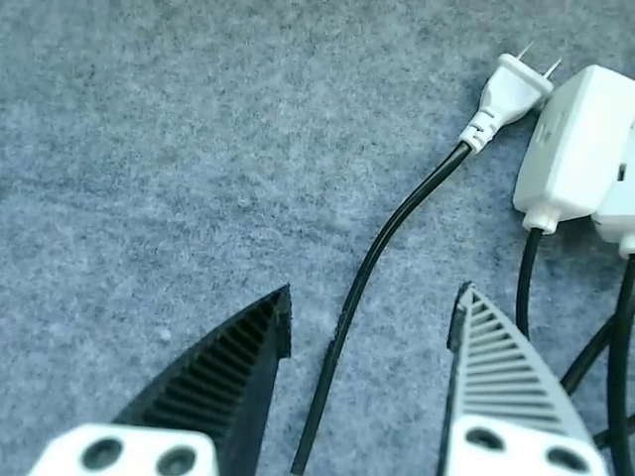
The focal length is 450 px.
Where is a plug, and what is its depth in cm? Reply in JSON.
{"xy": [514, 89], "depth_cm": 16.2}
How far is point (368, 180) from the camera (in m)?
0.166
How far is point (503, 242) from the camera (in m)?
0.161
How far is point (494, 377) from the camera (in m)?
0.093
